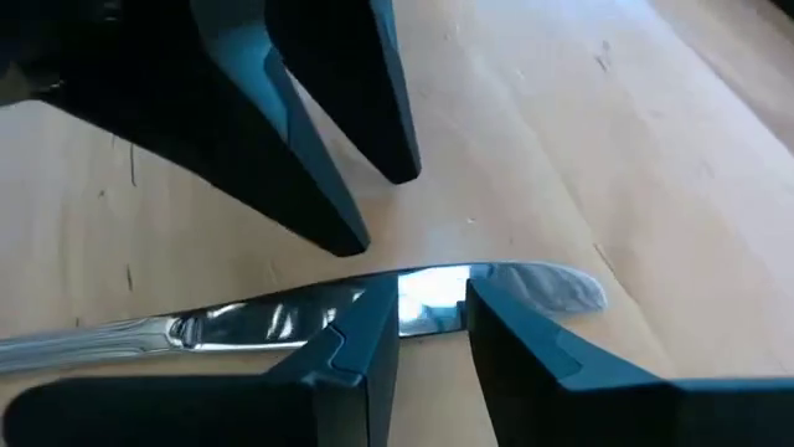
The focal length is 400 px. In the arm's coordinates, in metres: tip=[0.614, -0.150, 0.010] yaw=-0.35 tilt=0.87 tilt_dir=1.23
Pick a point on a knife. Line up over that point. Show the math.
Knife: at (427, 298)
Where the gripper would land: (434, 305)
Offset right in the image ≈ -0.002 m
Offset up in the image ≈ 0.002 m
Image right, in the arm's axes = (cos(yaw), sin(yaw)) = (cos(-0.35), sin(-0.35)) = (0.939, -0.343)
Image up, in the arm's axes = (-sin(yaw), cos(yaw)) = (0.343, 0.939)
Move = offset right × image right + offset up × image up = -0.002 × (0.939, -0.343) + 0.002 × (0.343, 0.939) = (-0.001, 0.003) m
Target = tip + move = (0.614, -0.150) + (-0.001, 0.003) = (0.613, -0.147) m
Distance to move = √((-0.001)² + 0.003²) = 0.003 m
Lined up before moving (within 0.02 m)? 0.003 < 0.02, so yes
